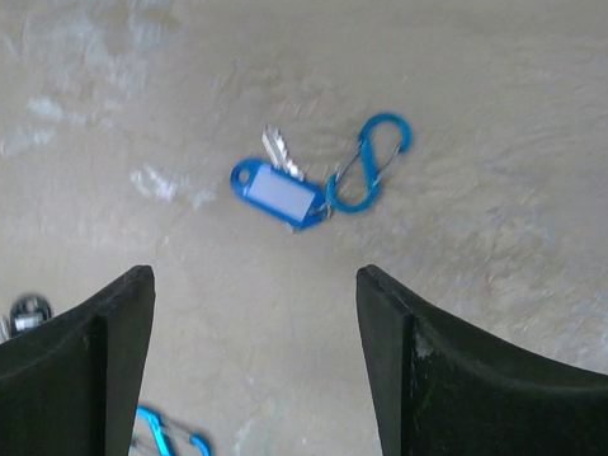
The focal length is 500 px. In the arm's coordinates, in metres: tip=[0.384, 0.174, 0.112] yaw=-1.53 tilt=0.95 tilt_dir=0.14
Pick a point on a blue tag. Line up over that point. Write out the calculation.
Blue tag: pixel (279, 193)
Going straight down, the gripper lands at: (284, 265)
Gap right in the image ~ -0.002 m
Gap up in the image ~ 0.035 m
Image right, in the arm's axes = (cos(yaw), sin(yaw)) = (cos(-1.53), sin(-1.53)) = (0.041, -0.999)
Image up, in the arm's axes = (-sin(yaw), cos(yaw)) = (0.999, 0.041)
Move = gap right * image right + gap up * image up = -0.002 * (0.041, -0.999) + 0.035 * (0.999, 0.041) = (0.035, 0.003) m
Target = tip + move = (0.384, 0.174) + (0.035, 0.003) = (0.419, 0.177) m
Distance to move = sqrt(0.035**2 + 0.003**2) = 0.035 m
Already lined up (within 0.02 m)? 0.035 >= 0.02, so no
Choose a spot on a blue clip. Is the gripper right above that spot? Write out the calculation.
Blue clip: pixel (371, 163)
Going straight down, the gripper lands at: (284, 265)
Gap right in the image ~ 0.042 m
Gap up in the image ~ 0.048 m
Image right, in the arm's axes = (cos(yaw), sin(yaw)) = (cos(-1.53), sin(-1.53)) = (0.041, -0.999)
Image up, in the arm's axes = (-sin(yaw), cos(yaw)) = (0.999, 0.041)
Move = gap right * image right + gap up * image up = 0.042 * (0.041, -0.999) + 0.048 * (0.999, 0.041) = (0.050, -0.040) m
Target = tip + move = (0.384, 0.174) + (0.050, -0.040) = (0.434, 0.134) m
Distance to move = sqrt(0.050**2 + (-0.040)**2) = 0.064 m
Lined up (within 0.02 m)? 0.064 >= 0.02, so no
